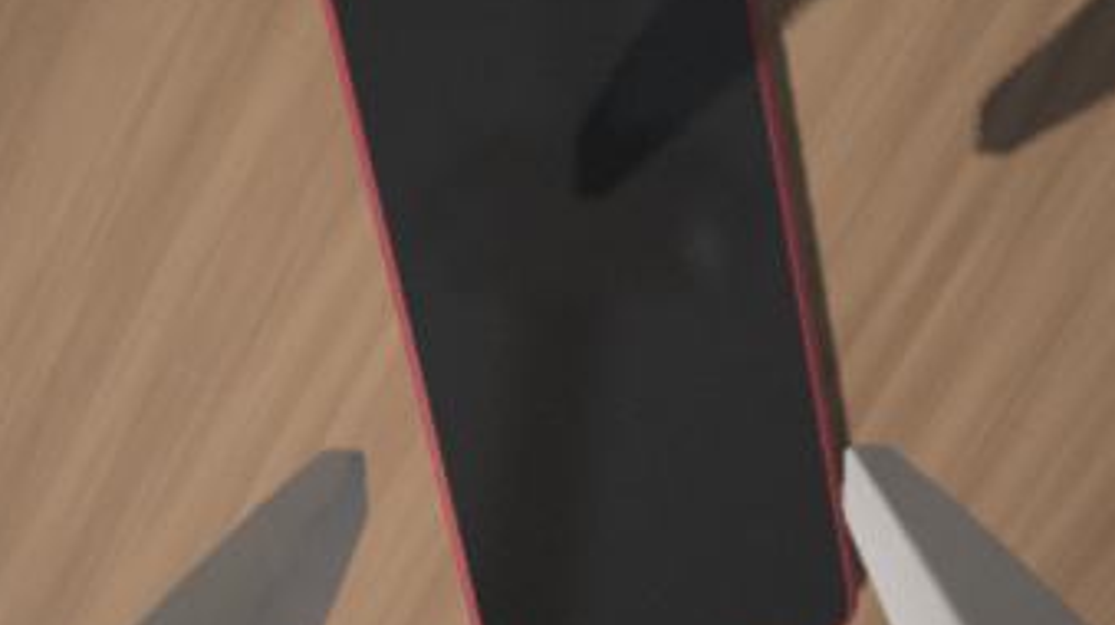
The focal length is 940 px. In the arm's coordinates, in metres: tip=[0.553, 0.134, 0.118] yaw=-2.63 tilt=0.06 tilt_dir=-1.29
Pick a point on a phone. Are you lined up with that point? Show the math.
Phone: at (596, 264)
Spot straight below the gripper: (599, 343)
Error right in the picture ≈ 0.000 m
Error up in the picture ≈ 0.015 m
Picture right, in the arm's axes = (cos(yaw), sin(yaw)) = (cos(-2.63), sin(-2.63)) = (-0.872, -0.490)
Picture up, in the arm's axes = (-sin(yaw), cos(yaw)) = (0.490, -0.872)
Move = error right × picture right + error up × picture up = 0.000 × (-0.872, -0.490) + 0.015 × (0.490, -0.872) = (0.007, -0.013) m
New position = tip + move = (0.553, 0.134) + (0.007, -0.013) = (0.560, 0.121) m
Distance to move = √(0.007² + (-0.013)²) = 0.015 m
Lined up (within 0.02 m)? 0.015 < 0.02, so yes
